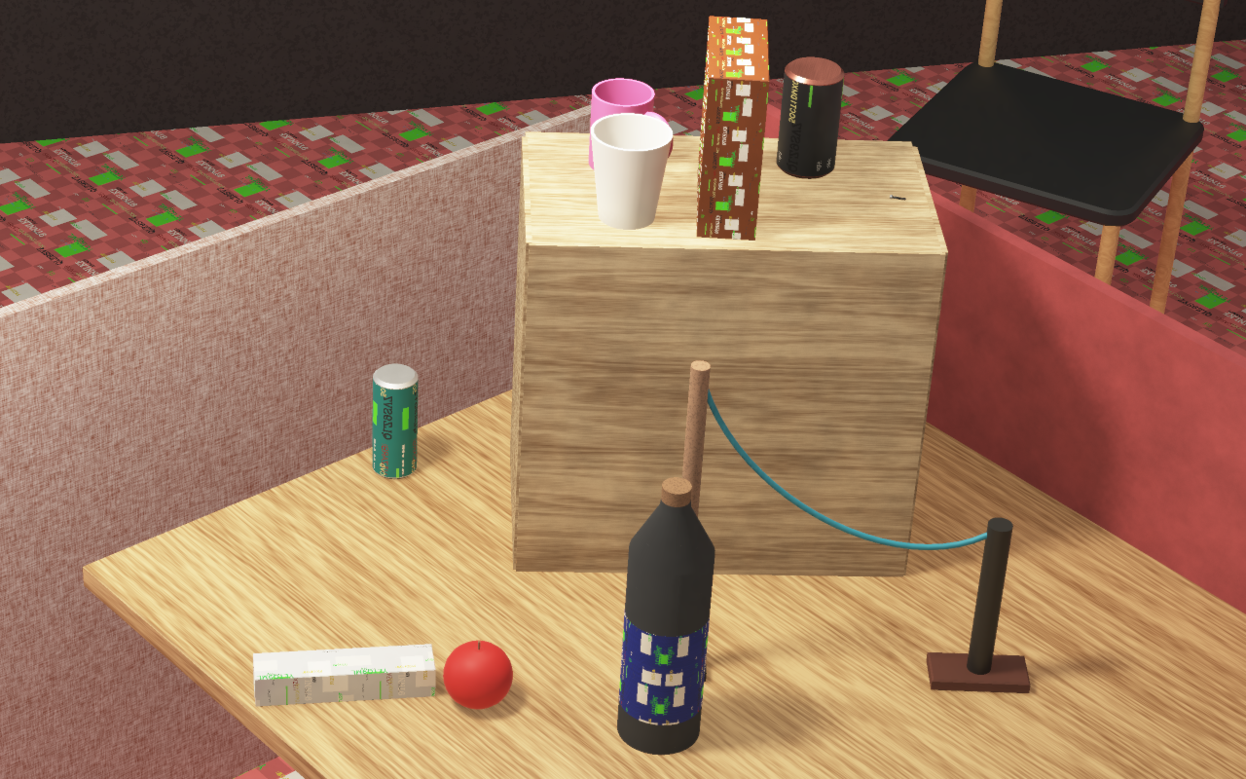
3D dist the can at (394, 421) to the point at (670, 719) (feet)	1.9
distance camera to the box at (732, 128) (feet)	9.7
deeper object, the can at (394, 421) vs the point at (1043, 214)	point at (1043, 214)
